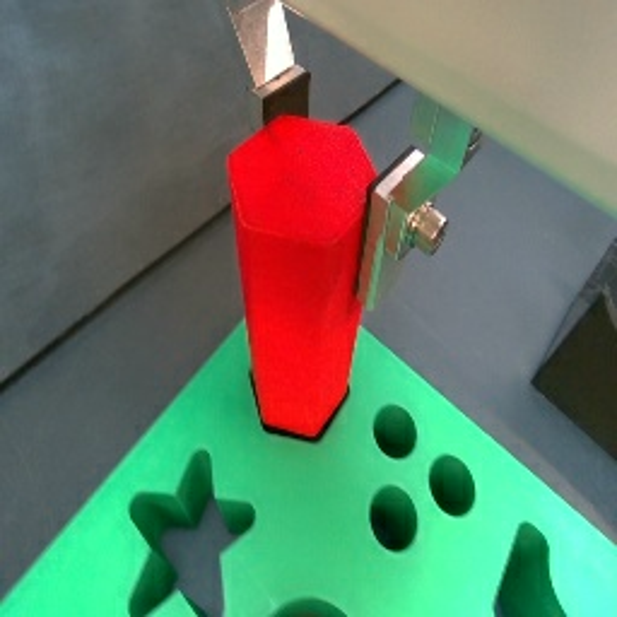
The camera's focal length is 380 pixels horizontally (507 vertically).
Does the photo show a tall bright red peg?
yep
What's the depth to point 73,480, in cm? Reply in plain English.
Roughly 22.0 cm from the viewpoint.
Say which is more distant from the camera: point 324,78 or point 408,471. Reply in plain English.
My answer is point 324,78.
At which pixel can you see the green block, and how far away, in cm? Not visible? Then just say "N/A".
145,461, 17.7 cm
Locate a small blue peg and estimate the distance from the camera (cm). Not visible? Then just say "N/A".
N/A
